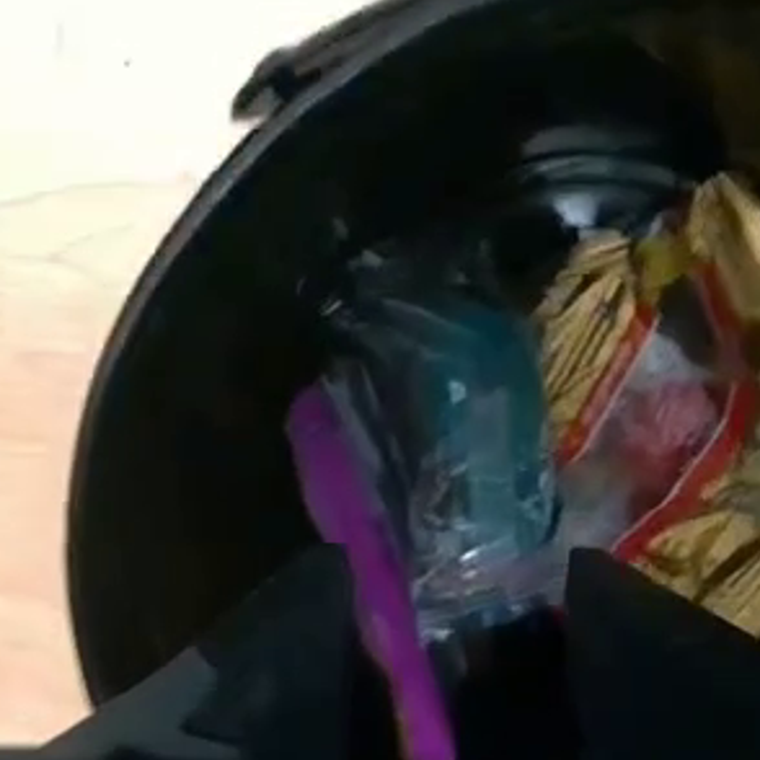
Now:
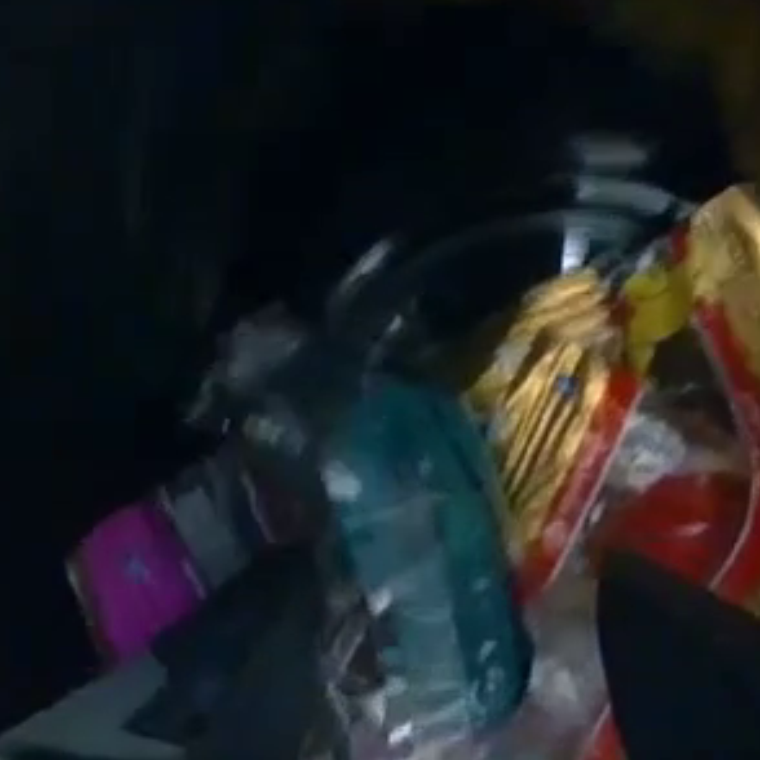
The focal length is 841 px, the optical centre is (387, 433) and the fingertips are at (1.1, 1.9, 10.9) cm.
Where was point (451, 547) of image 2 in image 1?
[511, 431]
